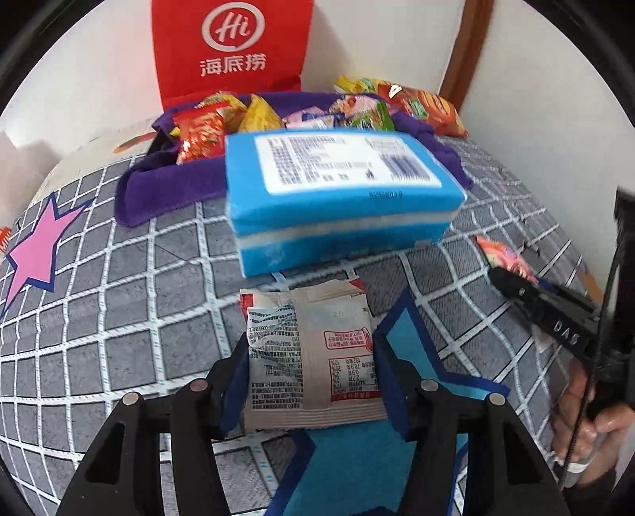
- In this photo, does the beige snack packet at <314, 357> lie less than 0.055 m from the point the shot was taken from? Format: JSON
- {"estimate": false}
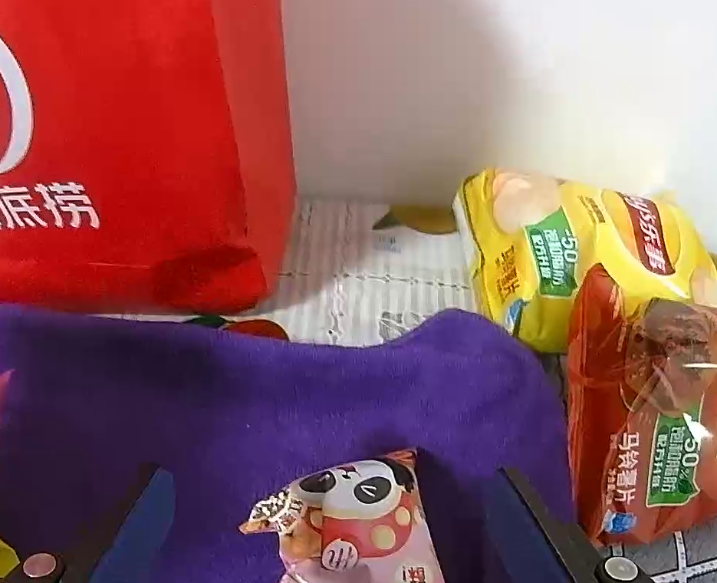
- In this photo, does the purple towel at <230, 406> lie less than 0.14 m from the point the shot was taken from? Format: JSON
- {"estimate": false}
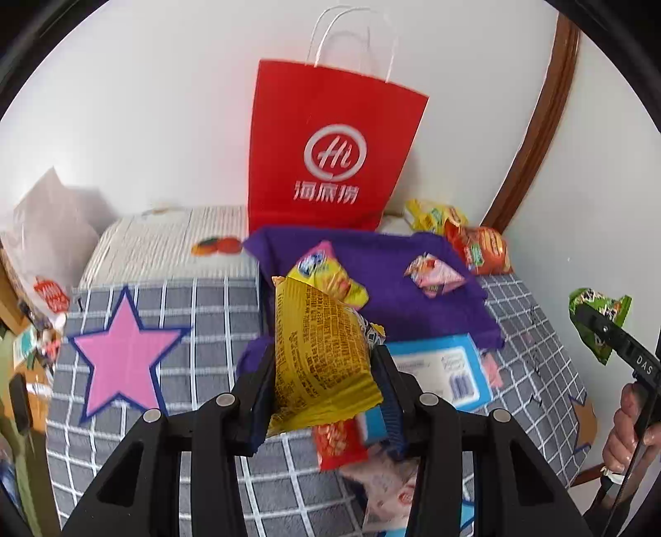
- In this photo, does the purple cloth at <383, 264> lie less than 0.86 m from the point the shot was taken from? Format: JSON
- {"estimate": true}
